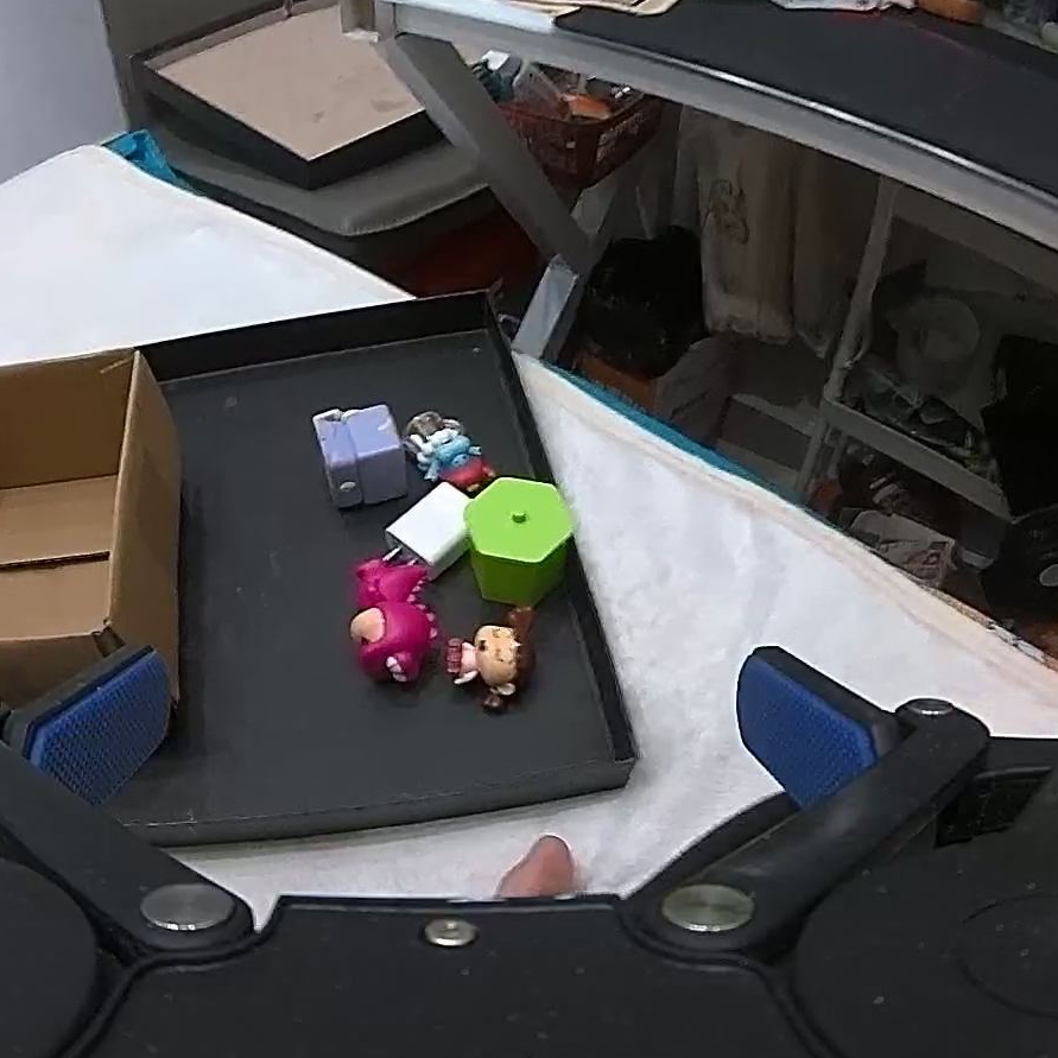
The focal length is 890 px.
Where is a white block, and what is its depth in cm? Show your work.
Pixel: (432, 526)
Edges: (415, 504), (461, 558)
Size in pixels = √((461 − 415)² + (558 − 504)²) = 71 px
Actual size ≈ 3.8 cm
Depth = focal length × actual size / size in pixels = 890 × 3.8 / 71 = 47.6 cm
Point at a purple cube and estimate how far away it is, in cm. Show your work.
Pixel: (358, 455)
Edges: (353, 410), (375, 505)
Size in pixels = √((375 − 353)² + (505 − 410)²) = 98 px
Actual size ≈ 5.3 cm
Depth = focal length × actual size / size in pixels = 890 × 5.3 / 98 = 48.1 cm
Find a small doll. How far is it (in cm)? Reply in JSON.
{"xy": [494, 657], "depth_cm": 38.9}
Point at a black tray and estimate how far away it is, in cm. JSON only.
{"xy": [379, 785], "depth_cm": 36.9}
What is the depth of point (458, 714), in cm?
39.5
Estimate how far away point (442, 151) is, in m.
0.846
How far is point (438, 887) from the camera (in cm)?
33.2
